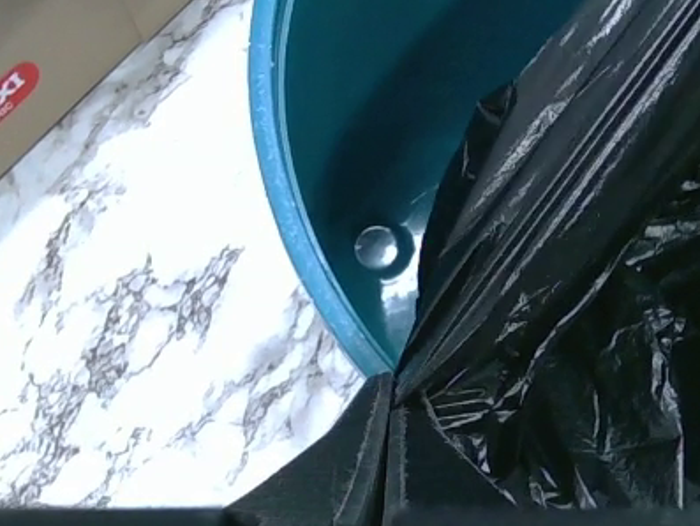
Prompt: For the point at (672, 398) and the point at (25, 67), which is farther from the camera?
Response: point at (25, 67)

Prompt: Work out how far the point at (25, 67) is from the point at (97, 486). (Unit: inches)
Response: 9.2

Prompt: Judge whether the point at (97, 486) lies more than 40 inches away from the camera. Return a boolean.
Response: False

